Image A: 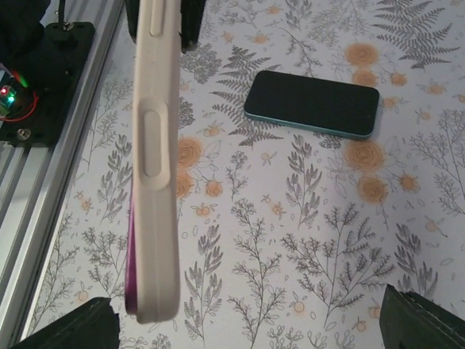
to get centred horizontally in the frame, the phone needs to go left.
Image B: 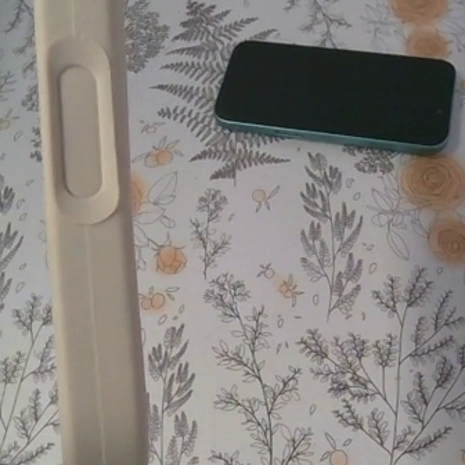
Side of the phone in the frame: right.
